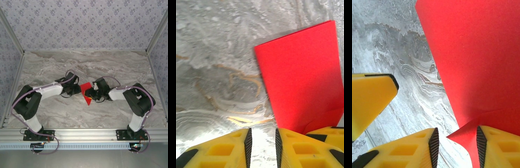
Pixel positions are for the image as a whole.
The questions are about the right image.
Need the left-right offset of the paper seen at column 504, row 52 wrt the fingertips.
1) left 23 millimeters 2) right 23 millimeters
2
Which way, up or down in its own camera frame, should the end effector shift to point directly at the paper seen at column 504, row 52?
1) down 2) up
2
How far from the camera would you say the paper seen at column 504, row 52 is?
1) 74 millimeters 2) 123 millimeters 3) 342 millimeters 4) 205 millimeters
1
